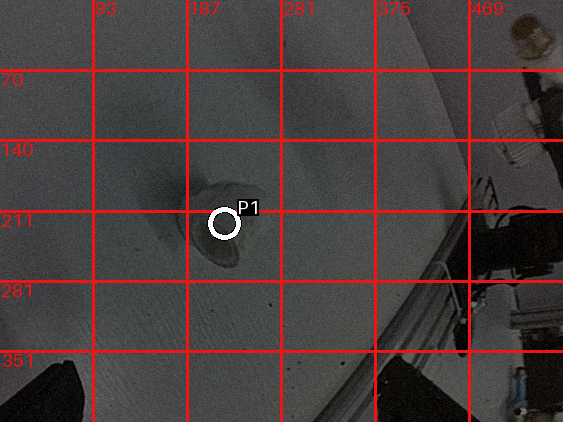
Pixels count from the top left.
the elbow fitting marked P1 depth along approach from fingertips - 10 cm
